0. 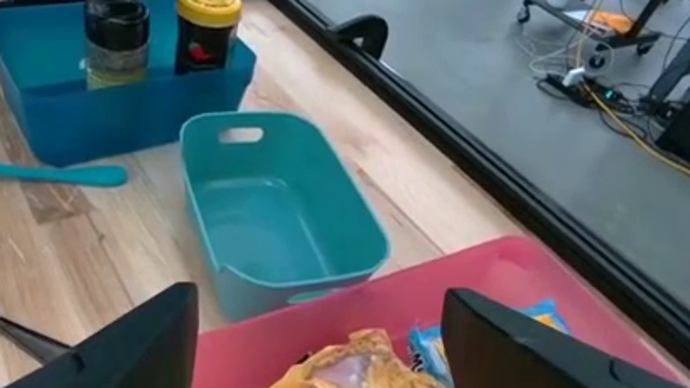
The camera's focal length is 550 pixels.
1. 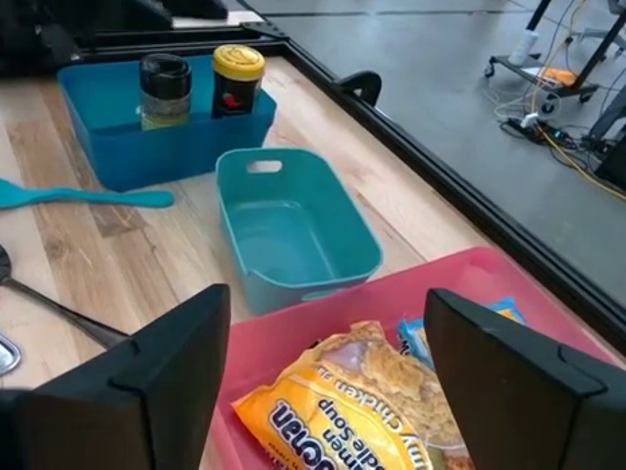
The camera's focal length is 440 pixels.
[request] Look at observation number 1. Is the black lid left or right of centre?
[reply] Left.
